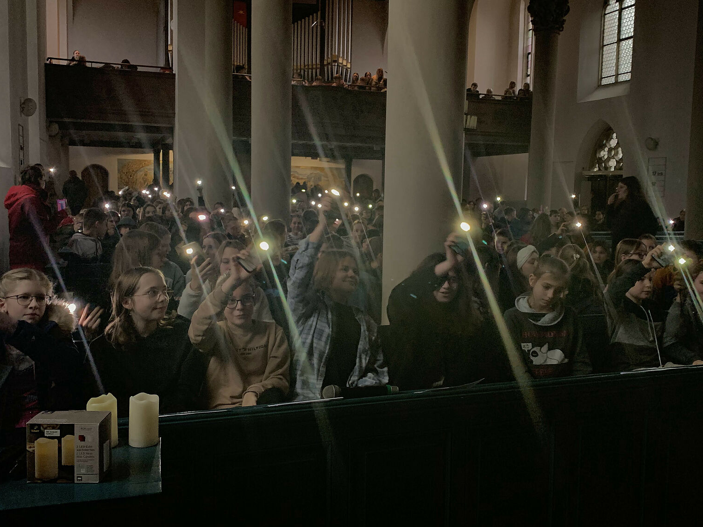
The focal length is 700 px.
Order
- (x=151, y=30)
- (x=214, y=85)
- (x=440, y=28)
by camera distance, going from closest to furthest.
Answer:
(x=440, y=28)
(x=214, y=85)
(x=151, y=30)

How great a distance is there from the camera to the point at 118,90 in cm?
1545

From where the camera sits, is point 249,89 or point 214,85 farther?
point 249,89

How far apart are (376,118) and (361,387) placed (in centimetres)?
1471

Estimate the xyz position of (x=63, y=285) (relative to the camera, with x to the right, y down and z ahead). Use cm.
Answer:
(-242, 18, 593)

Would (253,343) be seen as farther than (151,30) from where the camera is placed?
No

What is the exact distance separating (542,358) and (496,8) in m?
23.0

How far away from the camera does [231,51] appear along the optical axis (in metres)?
11.7

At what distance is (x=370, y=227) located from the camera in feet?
26.4

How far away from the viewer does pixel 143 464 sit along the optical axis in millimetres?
2055

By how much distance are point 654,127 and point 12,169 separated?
47.3 ft

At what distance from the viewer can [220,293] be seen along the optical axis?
11.3 feet

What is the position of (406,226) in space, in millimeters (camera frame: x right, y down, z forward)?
(379, -250, 4737)

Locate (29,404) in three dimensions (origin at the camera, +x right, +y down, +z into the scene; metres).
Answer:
(-1.42, 0.62, 3.13)

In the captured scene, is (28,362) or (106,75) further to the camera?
(106,75)

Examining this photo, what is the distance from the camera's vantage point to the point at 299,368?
386cm

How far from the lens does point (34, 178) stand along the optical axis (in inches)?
262

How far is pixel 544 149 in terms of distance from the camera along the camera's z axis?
15241 millimetres

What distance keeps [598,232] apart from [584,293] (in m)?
7.13

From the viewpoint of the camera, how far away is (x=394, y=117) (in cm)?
474

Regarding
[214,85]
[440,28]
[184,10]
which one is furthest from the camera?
[184,10]

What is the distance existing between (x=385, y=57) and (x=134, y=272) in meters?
24.3

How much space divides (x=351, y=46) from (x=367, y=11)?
2.23m
